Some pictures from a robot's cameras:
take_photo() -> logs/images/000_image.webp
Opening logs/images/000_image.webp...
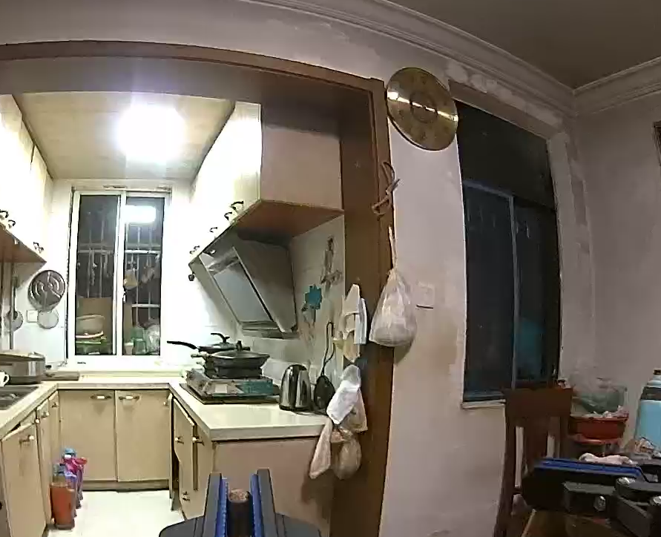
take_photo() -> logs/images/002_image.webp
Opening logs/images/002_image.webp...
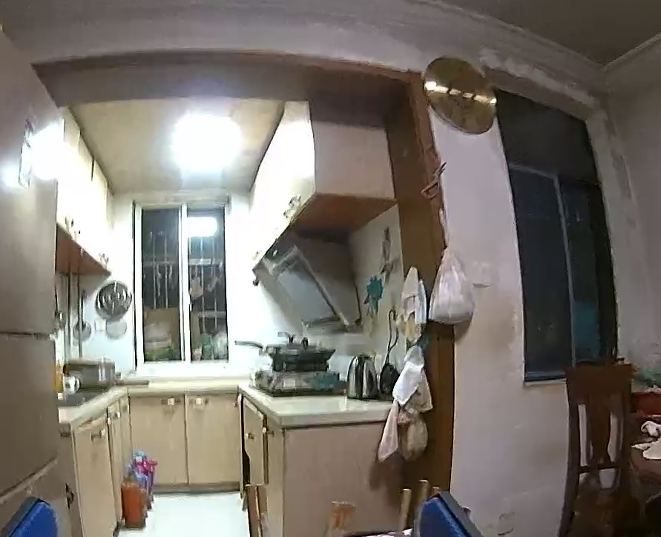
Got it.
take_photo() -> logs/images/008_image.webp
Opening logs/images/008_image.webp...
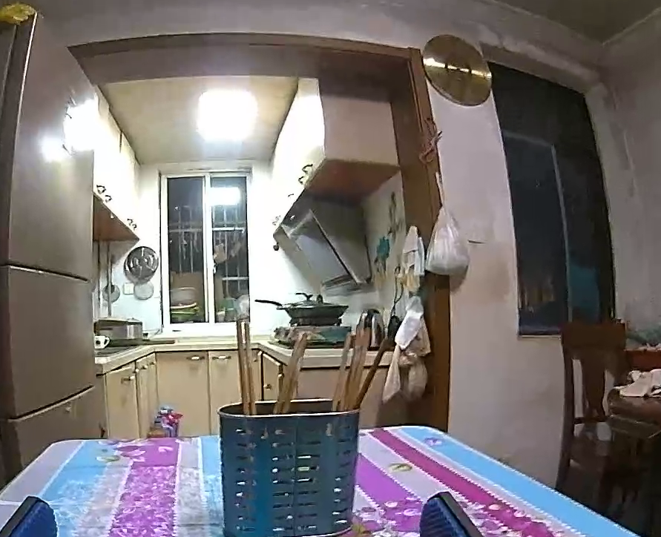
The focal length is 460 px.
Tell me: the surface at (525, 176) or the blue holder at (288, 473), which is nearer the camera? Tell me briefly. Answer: Should be the blue holder at (288, 473).
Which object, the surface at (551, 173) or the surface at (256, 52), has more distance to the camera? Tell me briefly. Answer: The surface at (551, 173), by depth.
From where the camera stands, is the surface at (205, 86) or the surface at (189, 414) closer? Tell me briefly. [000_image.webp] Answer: The surface at (205, 86), I think.
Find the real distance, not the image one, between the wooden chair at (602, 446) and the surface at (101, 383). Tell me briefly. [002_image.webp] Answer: About 2.91 m.
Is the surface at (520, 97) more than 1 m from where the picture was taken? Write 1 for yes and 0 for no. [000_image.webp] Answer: 1
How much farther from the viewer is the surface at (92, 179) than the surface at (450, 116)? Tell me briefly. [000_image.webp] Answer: Something like 1.41 m.
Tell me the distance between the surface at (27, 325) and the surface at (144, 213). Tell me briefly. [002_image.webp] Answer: Estimated: 2.79 m.
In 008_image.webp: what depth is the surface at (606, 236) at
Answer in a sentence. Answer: It's 2.23 m away.
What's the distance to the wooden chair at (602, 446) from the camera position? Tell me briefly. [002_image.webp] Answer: Depth: 1.69 m.
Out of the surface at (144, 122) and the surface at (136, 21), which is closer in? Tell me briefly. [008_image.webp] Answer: The surface at (136, 21), by the look of it.
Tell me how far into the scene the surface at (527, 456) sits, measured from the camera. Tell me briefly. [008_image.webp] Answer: 1.82 m or so.
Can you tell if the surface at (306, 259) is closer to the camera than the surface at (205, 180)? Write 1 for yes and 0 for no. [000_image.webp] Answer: 1
